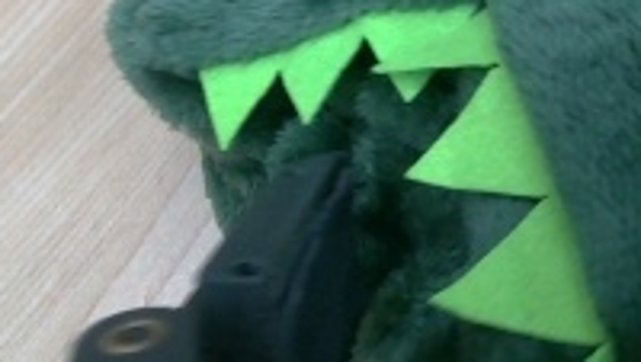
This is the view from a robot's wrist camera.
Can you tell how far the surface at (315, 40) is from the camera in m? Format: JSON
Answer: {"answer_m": 0.092}
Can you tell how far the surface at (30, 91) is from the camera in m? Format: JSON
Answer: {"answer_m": 0.206}
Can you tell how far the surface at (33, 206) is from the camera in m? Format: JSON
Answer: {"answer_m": 0.199}
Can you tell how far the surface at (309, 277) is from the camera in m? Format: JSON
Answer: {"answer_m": 0.078}
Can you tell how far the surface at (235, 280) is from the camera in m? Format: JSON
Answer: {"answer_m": 0.073}
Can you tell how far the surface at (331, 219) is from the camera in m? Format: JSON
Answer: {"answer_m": 0.085}
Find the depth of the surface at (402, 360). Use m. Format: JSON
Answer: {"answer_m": 0.083}
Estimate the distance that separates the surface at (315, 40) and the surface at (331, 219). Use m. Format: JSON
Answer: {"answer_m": 0.024}
